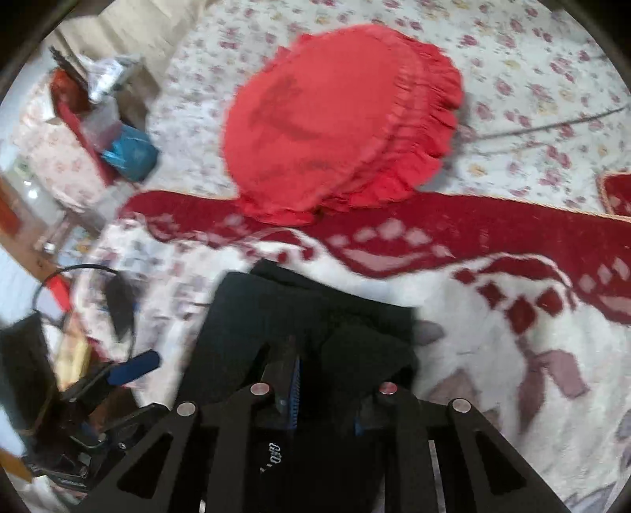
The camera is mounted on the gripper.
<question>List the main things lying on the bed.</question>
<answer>Red cushion, patterned blanket, floral sheet, black cloth</answer>
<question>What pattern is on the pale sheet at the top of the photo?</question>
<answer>It has a print of small pinkish flowers scattered over a pale background.</answer>
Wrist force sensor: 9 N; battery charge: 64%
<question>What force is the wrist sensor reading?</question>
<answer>9 N</answer>
<question>Distance to the round red frilled cushion near (338,126) exceeds distance to the point near (284,312) by how much, in centimeters?</question>
<answer>7.1 cm.</answer>
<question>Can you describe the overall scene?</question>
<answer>The camera looks down on a bed with patterned covers and a cushion on it. A gripper is in the foreground over a piece of black cloth. Assorted clutter sits off to the left.</answer>
<question>For this image, determine the depth of the point at (384,418). Report lengths in centimeters.</question>
<answer>7.0 cm.</answer>
